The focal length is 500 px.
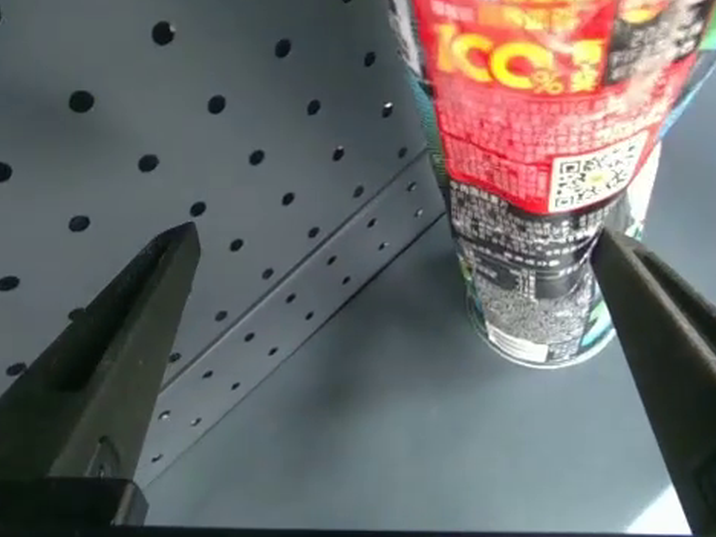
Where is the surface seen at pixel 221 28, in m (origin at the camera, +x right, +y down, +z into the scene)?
(-0.033, -0.058, 0.120)

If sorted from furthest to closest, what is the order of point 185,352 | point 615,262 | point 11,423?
point 185,352 → point 615,262 → point 11,423

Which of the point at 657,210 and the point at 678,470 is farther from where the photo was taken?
the point at 657,210

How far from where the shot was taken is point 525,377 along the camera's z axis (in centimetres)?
21.8

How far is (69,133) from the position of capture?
11.3cm

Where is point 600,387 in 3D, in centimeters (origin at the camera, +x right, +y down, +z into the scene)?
(10.2, 5.0, 20.9)

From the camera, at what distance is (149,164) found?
131 mm

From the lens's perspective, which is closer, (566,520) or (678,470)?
(678,470)

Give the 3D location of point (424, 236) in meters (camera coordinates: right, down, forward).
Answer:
(0.034, -0.016, 0.254)

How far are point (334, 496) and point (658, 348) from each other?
0.518 feet

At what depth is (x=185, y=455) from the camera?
0.235 meters

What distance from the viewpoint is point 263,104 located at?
142 millimetres

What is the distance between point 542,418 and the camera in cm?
20.9

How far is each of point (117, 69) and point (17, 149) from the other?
0.091ft

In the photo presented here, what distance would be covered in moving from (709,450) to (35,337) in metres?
0.163

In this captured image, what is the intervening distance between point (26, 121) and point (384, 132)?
0.375 feet

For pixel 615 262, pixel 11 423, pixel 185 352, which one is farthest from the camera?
pixel 185 352

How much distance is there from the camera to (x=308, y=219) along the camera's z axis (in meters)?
0.187

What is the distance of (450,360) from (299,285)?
0.253 feet

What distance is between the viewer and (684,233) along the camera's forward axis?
0.232 meters

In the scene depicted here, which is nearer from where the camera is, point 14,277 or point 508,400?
point 14,277

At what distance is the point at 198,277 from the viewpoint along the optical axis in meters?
0.169
